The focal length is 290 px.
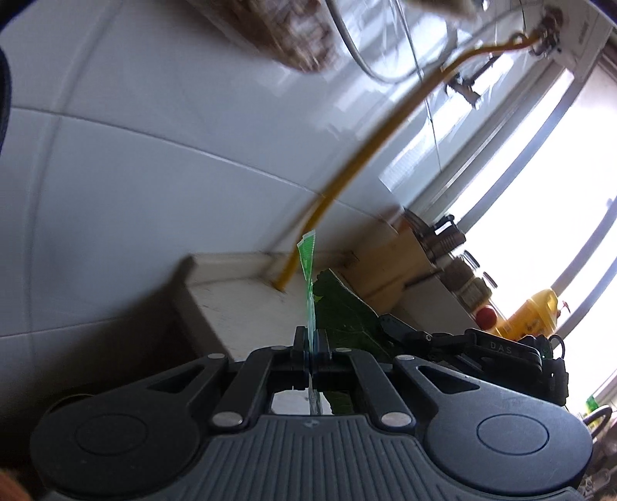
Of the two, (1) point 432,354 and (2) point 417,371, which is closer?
(2) point 417,371

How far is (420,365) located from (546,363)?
0.173 m

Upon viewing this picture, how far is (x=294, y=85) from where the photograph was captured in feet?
0.765

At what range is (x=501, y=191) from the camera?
0.728 m

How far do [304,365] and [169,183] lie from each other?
0.210 metres

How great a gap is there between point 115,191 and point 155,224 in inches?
2.57

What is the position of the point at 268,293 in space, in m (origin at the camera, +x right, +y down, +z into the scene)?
(-0.066, 0.051, 0.461)

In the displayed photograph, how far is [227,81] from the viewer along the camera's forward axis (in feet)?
0.609

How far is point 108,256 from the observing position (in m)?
0.231

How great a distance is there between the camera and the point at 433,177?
810 millimetres

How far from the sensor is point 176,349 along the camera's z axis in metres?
0.390

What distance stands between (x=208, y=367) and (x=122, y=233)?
0.702 ft

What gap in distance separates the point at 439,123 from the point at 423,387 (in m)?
0.612

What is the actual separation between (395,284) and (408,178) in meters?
0.268

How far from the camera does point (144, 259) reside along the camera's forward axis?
27.6 centimetres

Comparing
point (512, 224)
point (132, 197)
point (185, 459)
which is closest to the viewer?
point (185, 459)

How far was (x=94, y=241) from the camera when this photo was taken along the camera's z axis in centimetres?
20.6

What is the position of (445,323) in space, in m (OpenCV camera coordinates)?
(0.376, 0.169, 0.717)

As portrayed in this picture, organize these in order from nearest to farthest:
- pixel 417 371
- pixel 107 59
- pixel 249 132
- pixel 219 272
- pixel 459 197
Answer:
pixel 417 371
pixel 107 59
pixel 249 132
pixel 219 272
pixel 459 197

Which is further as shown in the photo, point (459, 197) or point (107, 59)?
point (459, 197)

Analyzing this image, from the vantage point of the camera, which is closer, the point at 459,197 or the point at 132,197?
the point at 132,197

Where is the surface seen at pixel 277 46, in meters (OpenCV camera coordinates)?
(-0.021, -0.139, 0.147)

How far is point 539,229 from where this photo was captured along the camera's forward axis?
68.4cm
